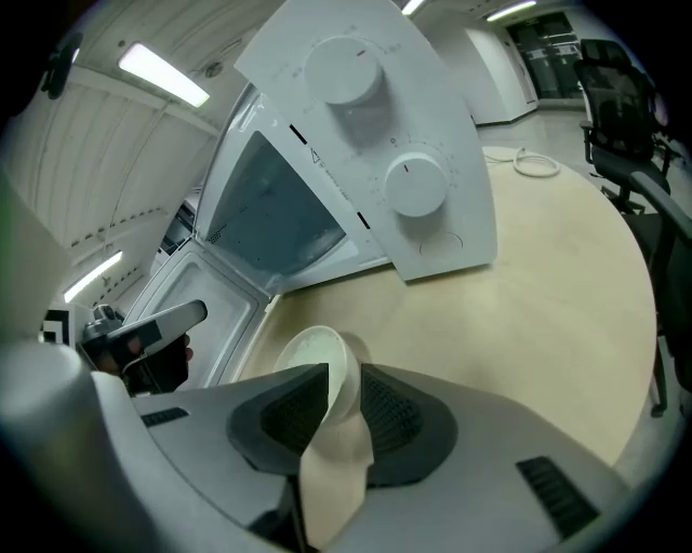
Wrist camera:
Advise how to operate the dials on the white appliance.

Grip the rim and twist gently.

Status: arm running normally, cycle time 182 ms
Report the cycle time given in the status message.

182 ms

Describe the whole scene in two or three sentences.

A wide-angle wrist view shows a gripper holding a pale cup-like object above a light, rounded table. A white microwave with two dials stands on the table with its door open, and another robotic gripper is visible at the left. Black office chairs are on the right, and bright ceiling lights hang overhead.

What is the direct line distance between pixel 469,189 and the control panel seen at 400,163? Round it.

5 cm

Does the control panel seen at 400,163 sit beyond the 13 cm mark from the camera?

no

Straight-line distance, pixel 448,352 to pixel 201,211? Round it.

38 cm

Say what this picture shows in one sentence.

A gripper holds a pale cup-like object over a light tabletop, in front of a white microwave with its door open.

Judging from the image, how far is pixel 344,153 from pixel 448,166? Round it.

6 cm

